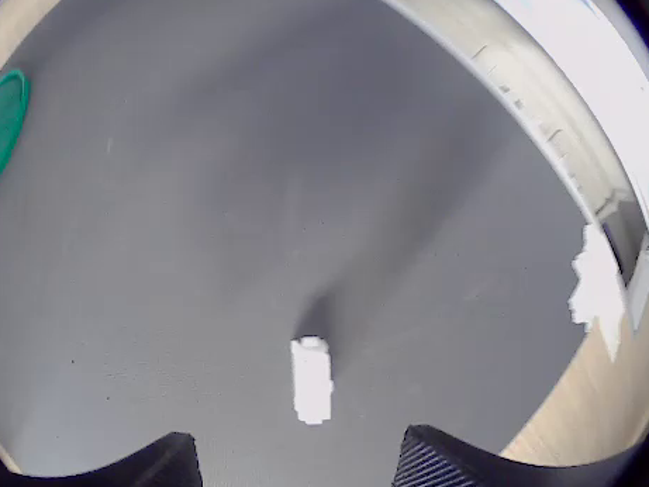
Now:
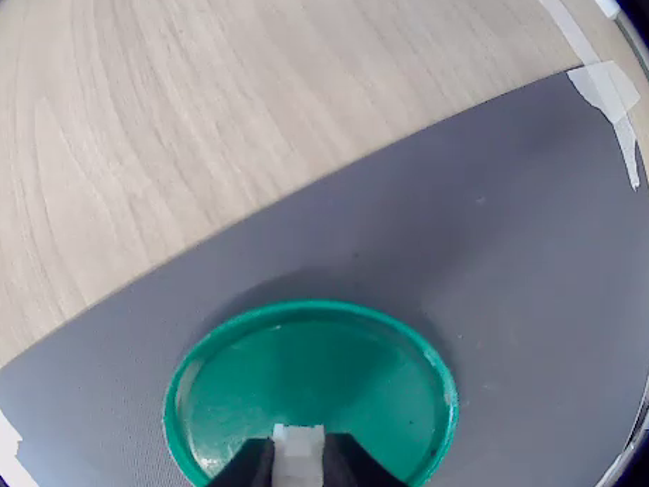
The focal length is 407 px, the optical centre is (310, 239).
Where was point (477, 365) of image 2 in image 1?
[40, 67]
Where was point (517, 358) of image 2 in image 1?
[59, 53]
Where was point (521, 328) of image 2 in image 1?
[61, 42]
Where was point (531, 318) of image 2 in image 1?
[67, 35]
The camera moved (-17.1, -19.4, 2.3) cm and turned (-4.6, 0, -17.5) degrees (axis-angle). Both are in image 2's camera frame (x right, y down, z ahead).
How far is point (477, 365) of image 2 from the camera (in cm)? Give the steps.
In image 1: (40, 67)
Lens distortion: too large to triangulate
Estimated depth ≈ 10.7 cm
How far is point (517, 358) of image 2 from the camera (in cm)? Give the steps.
In image 1: (59, 53)
Lens distortion: too large to triangulate
Estimated depth ≈ 10.9 cm
